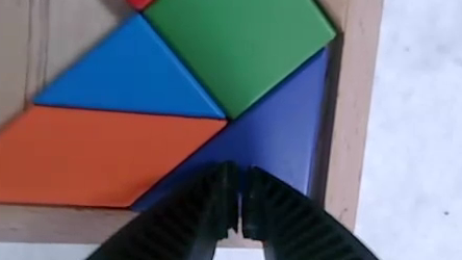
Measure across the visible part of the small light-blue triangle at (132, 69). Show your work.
Real size ≈ 2.4 cm
Edges: (129, 112), (136, 14)
Size in pixels = √((136 − 129)² + (112 − 14)²) = 98 px
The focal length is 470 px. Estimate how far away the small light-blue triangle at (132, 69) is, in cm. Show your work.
Depth = focal length × real size / size in pixels = 470 × 2.4 / 98 = 11.5 cm
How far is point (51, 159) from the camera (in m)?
0.117
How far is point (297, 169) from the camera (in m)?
0.126
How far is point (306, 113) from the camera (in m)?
0.122
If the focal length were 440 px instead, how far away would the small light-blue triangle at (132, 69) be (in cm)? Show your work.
Depth = focal length × real size / size in pixels = 440 × 2.4 / 98 = 10.8 cm
